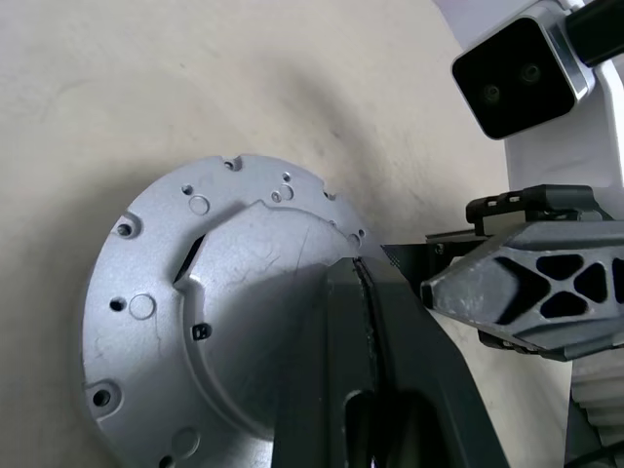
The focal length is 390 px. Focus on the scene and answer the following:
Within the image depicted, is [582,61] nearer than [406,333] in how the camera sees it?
No

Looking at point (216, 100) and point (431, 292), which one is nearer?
point (431, 292)

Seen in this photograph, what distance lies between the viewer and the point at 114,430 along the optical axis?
0.07 m

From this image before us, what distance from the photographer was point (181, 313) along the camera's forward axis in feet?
0.28

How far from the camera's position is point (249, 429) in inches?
3.37

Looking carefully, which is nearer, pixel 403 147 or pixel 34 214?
pixel 34 214

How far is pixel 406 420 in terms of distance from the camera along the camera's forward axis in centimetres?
5.8

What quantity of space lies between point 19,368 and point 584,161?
7.33 inches

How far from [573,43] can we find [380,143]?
0.409 ft

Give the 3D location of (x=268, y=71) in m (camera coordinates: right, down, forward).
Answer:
(-0.022, -0.084, 0.195)

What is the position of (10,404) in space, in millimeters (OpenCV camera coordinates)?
(-67, 38, 85)

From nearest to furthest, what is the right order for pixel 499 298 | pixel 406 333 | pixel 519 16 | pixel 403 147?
1. pixel 406 333
2. pixel 499 298
3. pixel 519 16
4. pixel 403 147

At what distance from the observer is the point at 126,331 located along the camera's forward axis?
0.259 ft

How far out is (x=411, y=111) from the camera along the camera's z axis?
0.986 feet

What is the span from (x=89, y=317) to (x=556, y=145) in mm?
166

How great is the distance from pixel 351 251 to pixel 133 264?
6.4cm

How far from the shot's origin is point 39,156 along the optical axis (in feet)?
0.36

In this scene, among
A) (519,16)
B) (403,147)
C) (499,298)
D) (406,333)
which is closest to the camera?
(406,333)

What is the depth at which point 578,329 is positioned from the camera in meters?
0.10

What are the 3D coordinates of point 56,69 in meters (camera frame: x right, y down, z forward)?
(-0.082, -0.054, 0.122)

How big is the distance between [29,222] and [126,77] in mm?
66

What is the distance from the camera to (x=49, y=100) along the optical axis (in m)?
0.12

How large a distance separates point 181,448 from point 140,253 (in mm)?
42
